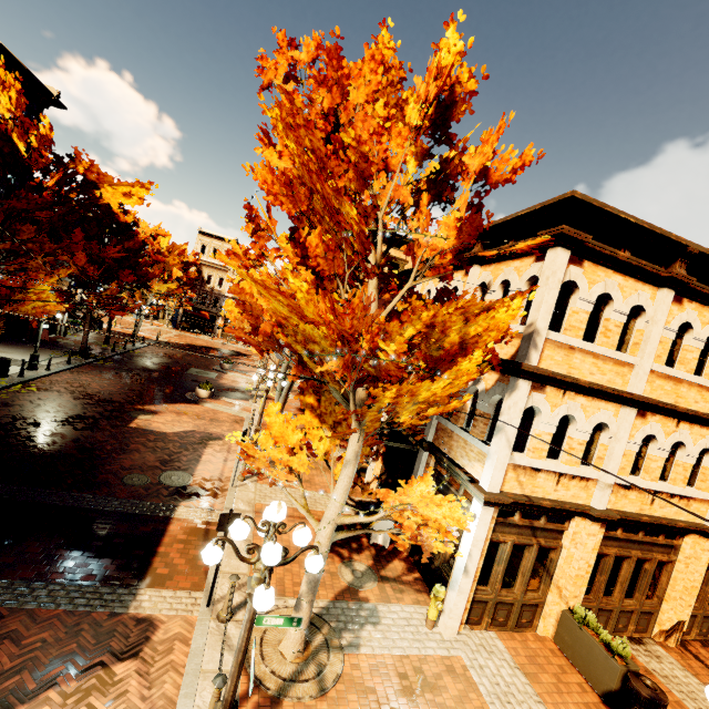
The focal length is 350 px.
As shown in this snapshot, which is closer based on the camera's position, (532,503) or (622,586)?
(532,503)

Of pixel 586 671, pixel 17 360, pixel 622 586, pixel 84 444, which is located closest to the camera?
pixel 586 671

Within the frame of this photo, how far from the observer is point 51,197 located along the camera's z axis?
43.3 ft

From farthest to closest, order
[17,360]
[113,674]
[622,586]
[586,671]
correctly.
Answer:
[17,360] > [622,586] > [586,671] > [113,674]

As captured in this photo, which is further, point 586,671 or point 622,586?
point 622,586

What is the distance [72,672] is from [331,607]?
453cm

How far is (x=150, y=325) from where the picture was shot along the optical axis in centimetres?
4588

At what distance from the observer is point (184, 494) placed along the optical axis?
10.8 meters

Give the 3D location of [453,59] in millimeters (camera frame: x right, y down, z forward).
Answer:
(1434, -4271, 5129)

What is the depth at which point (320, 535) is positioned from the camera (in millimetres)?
6375

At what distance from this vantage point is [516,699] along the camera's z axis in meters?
6.74

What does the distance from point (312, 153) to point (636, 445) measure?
31.6 ft

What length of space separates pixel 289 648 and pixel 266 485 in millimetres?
6306

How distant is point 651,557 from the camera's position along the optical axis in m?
9.34

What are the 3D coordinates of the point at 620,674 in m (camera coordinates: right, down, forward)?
(5.30, 6.36, 7.06)

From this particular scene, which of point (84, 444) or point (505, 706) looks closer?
point (505, 706)

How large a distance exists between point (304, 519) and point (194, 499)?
3.36 m

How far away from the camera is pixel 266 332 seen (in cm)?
618

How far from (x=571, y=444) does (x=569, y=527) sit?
217 cm

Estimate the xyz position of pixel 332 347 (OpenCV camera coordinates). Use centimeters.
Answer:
(-32, -11, 532)

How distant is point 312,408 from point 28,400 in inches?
574

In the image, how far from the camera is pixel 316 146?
5.18 metres

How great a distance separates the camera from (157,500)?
33.4ft
